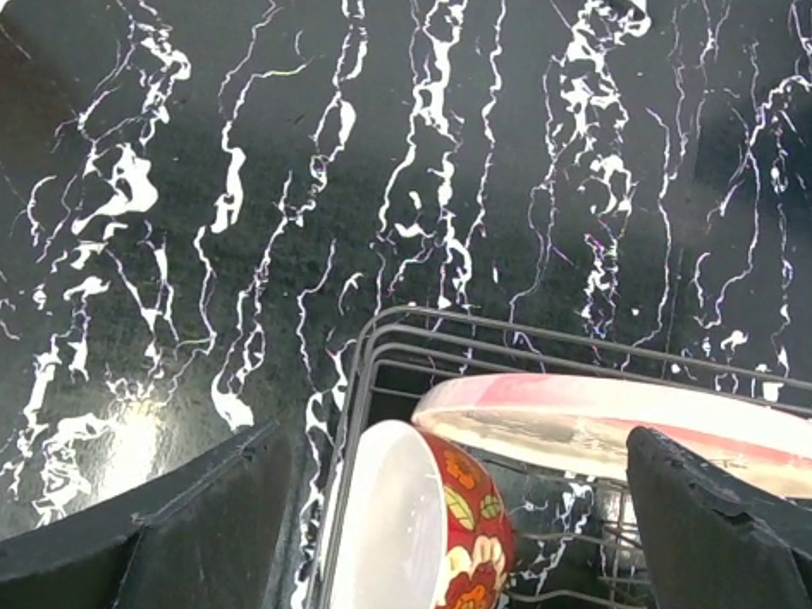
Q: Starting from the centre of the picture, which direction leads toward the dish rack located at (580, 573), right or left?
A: right
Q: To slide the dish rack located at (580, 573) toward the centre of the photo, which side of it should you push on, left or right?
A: right
